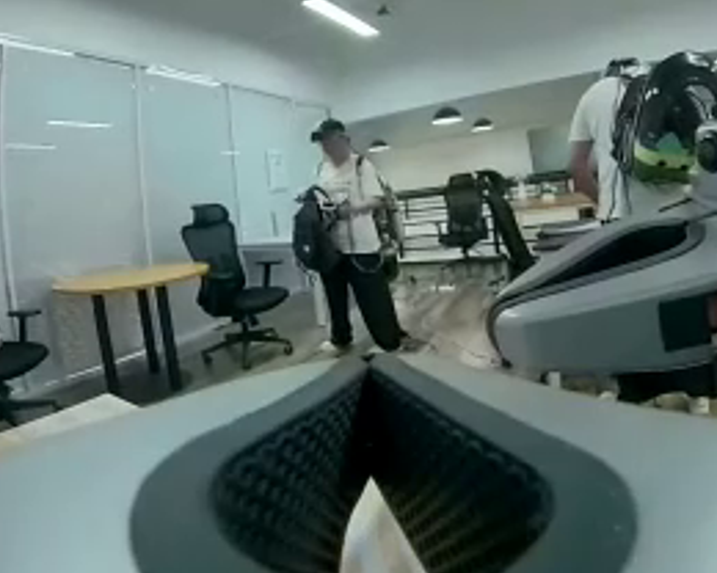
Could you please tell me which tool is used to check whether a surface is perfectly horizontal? A spirit level
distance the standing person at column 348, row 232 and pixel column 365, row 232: Around 0.4 ft
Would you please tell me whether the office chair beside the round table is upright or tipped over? It is upright.
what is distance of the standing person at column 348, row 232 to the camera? Around 9.0 ft
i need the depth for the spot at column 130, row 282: Around 7.6 ft
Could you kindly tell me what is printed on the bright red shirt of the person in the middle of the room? The shirt is white, not red.
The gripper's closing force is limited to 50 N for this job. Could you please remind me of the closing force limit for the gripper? 50 N
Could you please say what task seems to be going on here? People wearing or carrying backpacks are standing in an office while the gripper's camera looks on, but no clear handling task is visible.
